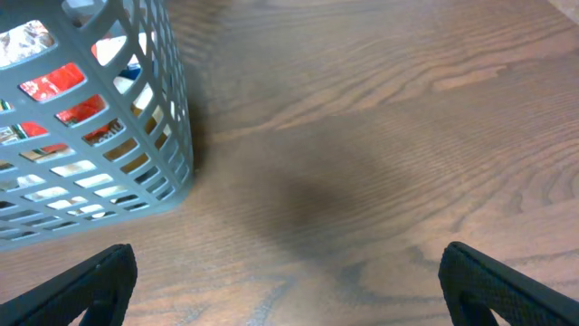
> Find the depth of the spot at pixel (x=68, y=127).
approximately 16 centimeters
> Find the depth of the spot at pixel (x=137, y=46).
approximately 17 centimeters
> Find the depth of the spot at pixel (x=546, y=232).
approximately 30 centimeters
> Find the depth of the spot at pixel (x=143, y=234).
approximately 32 centimeters
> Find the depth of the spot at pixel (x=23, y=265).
approximately 30 centimeters
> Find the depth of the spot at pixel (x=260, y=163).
approximately 35 centimeters
